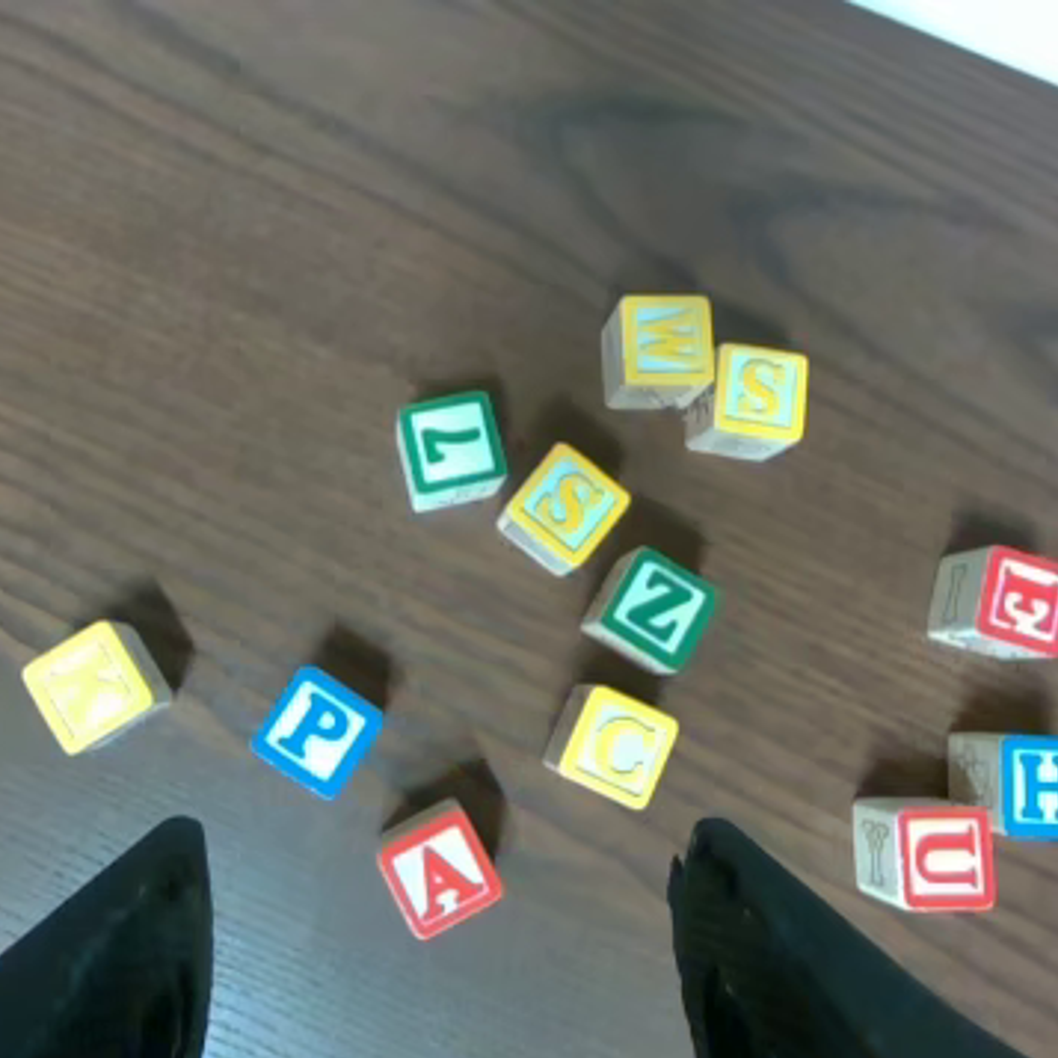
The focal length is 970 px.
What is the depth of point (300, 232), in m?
0.35
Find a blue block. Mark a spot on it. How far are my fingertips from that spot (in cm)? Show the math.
Where the fingertips would meet: pixel (426, 876), depth ≈ 9.5 cm
Blue block: pixel (315, 739), depth ≈ 29.2 cm
Forward = object depth − fingertip depth = 29.2 − 9.5 = 19.7 cm
Right of the fingertips ≈ -3.6 cm
Down from the fingertips ≈ 2.8 cm
Straight-line distance = √(forward² + right² + down²) = √(19.7² + (-3.6)² + 2.8²) = 20.2 cm
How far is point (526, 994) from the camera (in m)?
0.31
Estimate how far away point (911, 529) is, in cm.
34.4
